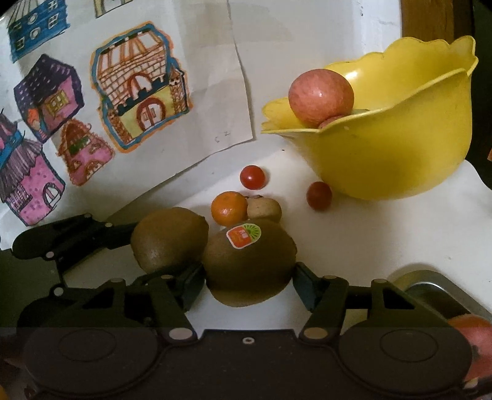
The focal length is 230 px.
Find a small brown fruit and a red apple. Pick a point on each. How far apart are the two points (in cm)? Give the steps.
Small brown fruit: at (264, 209), depth ≈ 18.8 cm
Red apple: at (321, 92), depth ≈ 17.9 cm
Offset across the image ≈ 11.7 cm
Depth offset = 18.8 - 17.9 = 0.9 cm
Distance = sqrt(offset across the image^2 + depth offset^2) = sqrt(11.7^2 + 0.9^2) = 11.7 cm
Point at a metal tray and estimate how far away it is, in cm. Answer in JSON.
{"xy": [430, 289], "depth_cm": 12.1}
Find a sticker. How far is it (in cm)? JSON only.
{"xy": [244, 236], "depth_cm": 12.3}
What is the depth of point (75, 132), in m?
0.143
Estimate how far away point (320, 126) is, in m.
0.194
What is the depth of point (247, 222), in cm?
13.2
